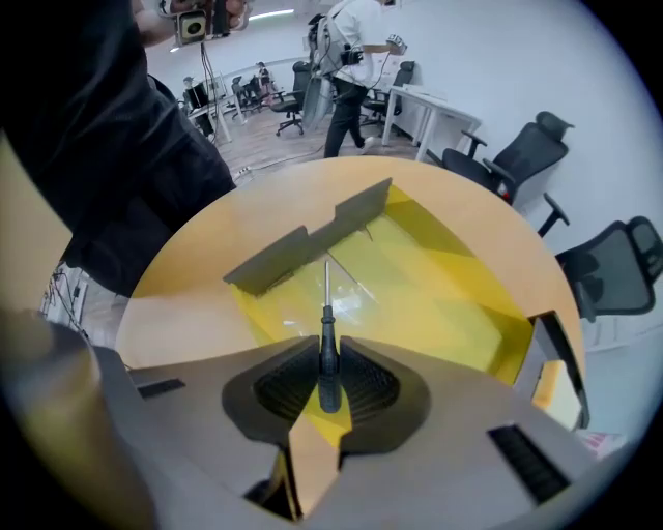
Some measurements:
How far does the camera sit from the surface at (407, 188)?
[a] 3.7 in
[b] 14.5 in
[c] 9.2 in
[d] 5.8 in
c
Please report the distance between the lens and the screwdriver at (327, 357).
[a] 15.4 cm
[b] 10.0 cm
b
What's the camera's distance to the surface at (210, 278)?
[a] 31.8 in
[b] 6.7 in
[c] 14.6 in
b
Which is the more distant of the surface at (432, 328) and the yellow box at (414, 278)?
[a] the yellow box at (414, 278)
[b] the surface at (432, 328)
a
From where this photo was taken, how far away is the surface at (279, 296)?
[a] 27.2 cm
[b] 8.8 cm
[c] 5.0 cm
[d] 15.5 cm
d
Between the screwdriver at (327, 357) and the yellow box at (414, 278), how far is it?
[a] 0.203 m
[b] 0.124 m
b
